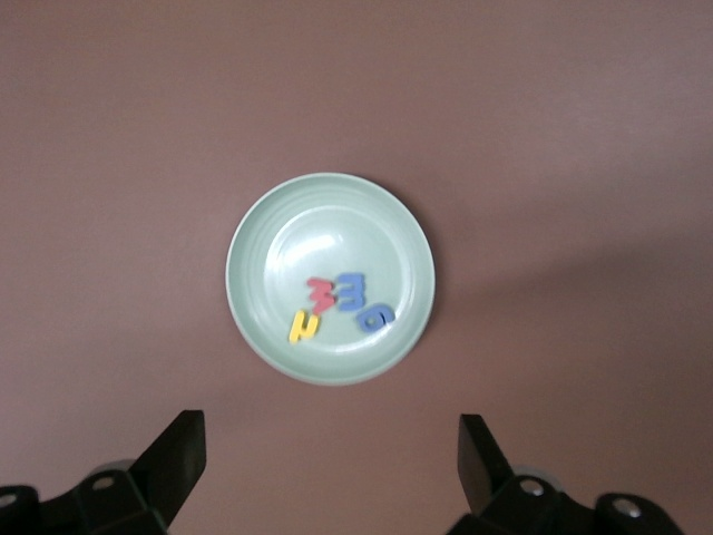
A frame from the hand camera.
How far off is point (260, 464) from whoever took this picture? 0.465 m.
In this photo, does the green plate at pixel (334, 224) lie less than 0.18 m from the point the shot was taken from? No.
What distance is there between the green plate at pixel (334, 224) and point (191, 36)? 0.233 m.
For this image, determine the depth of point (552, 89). 0.389 m.
